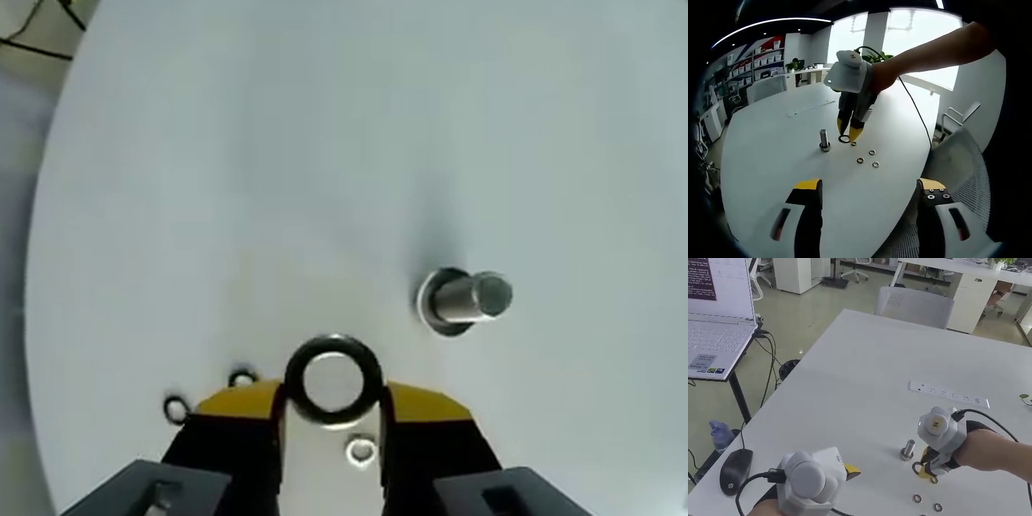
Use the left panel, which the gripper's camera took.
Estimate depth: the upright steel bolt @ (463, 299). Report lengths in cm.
13.6 centimeters.
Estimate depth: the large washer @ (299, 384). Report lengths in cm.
12.5 centimeters.
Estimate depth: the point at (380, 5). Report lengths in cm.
22.8 centimeters.
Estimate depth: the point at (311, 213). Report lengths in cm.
19.7 centimeters.
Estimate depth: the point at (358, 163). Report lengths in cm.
20.3 centimeters.
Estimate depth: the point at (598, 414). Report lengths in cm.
18.3 centimeters.
